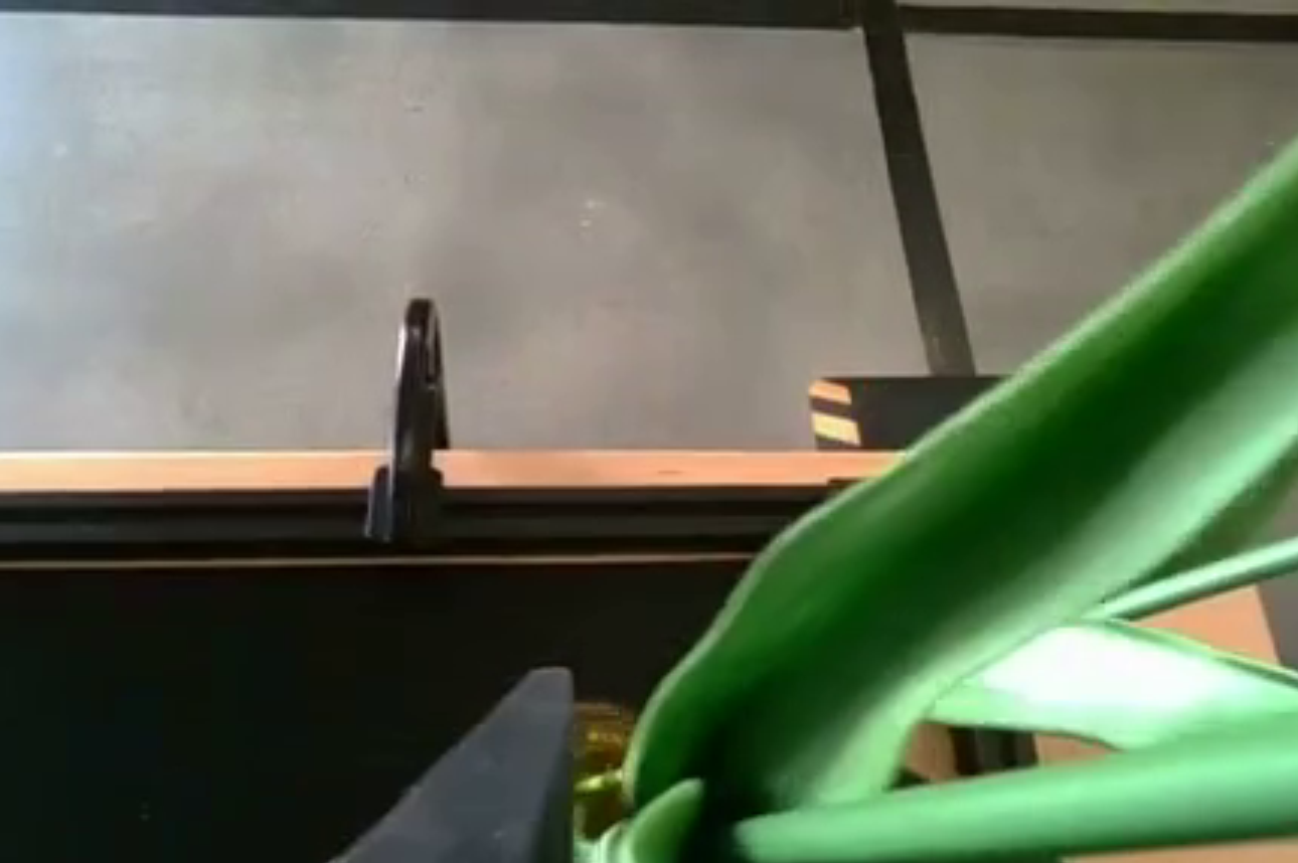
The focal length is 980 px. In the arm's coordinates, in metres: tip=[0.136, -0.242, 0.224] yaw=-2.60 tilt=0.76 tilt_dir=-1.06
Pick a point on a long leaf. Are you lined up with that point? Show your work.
Long leaf: at (1055, 493)
Going straight down, the gripper lands at: (662, 711)
Gap right in the image ≈ 0.025 m
Gap up in the image ≈ 0.007 m
Image right, in the arm's axes = (cos(yaw), sin(yaw)) = (cos(-2.60), sin(-2.60)) = (-0.857, -0.516)
Image up, in the arm's axes = (-sin(yaw), cos(yaw)) = (0.516, -0.857)
Move = gap right × image right + gap up × image up = 0.025 × (-0.857, -0.516) + 0.007 × (0.516, -0.857) = (-0.018, -0.019) m
Goal = tip + move = (0.136, -0.242) + (-0.018, -0.019) = (0.118, -0.261) m
Distance to move = √((-0.018)² + (-0.019)²) = 0.026 m
Lined up (within 0.02 m)? 0.026 ≥ 0.02, so no
